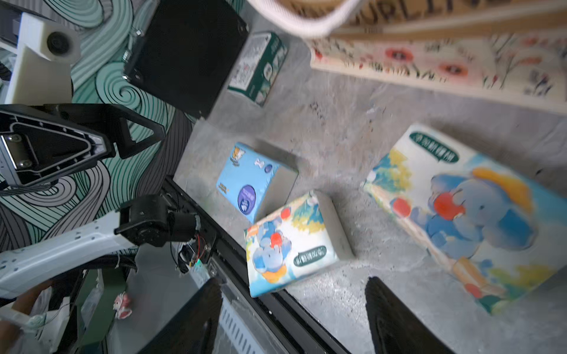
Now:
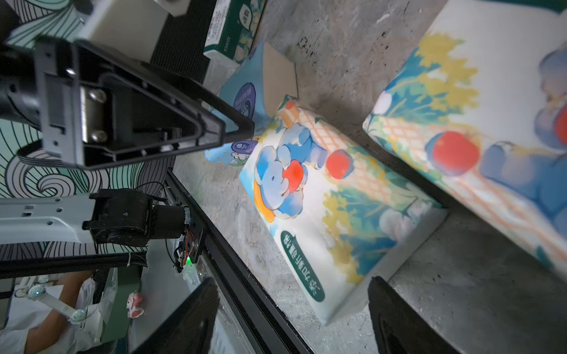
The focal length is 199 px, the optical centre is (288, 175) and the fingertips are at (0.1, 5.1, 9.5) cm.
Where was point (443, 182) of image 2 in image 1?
[397, 220]
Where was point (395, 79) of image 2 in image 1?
[377, 165]
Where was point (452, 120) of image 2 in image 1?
[401, 193]
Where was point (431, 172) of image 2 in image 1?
[392, 214]
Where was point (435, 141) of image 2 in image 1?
[394, 201]
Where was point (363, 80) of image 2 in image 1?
[356, 146]
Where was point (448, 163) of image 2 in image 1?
[399, 212]
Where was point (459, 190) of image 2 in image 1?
[402, 224]
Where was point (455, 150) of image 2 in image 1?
[401, 207]
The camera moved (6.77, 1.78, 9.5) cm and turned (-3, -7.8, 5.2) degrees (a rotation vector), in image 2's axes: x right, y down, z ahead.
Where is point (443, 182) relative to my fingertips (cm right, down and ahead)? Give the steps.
Same point in image 1: (397, 220)
Lens distortion: small, but non-square pixels can throw off triangulation
Estimated depth ≈ 8.7 cm
Right of the camera = (x − centre x) × depth ÷ focal length = (443 − 288) × 8.7 ÷ 199 = 6.8 cm
Down from the camera = (y − centre y) × depth ÷ focal length = (182 − 175) × 8.7 ÷ 199 = 0.3 cm
Offset = (right, down, depth) − fingertips = (6.8, 0.3, 8.7) − (0.1, 5.1, 9.5) = (6.7, -4.8, -0.8) cm
Between the fingers? no
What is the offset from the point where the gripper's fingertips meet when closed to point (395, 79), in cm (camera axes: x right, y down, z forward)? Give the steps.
Same point in image 1: (377, 165)
Lens distortion: small
Corrected for the turn = (377, 165) rotated by (3, 7.8, -5.2) degrees = (410, 143)
Disparity in y = 143 − 79 = 64 px
Pixels from centre = 143 − 175 = -32 px
Depth = (focal length × move down − pixels from centre × move ahead) ÷ disparity = (199 × 1.78 − (-32) × 9.5) ÷ 64 = (354.22 − (-304)) ÷ 64 = 658.22 ÷ 64 = 10.3 cm
Right of the camera ≈ 5.5 cm
Down from the camera ≈ -4.6 cm
Offset = (right, down, depth) − fingertips = (5.5, -4.6, 10.3) − (0.1, 5.1, 9.5) = (5.4, -9.7, 0.8) cm
Between the fingers? no
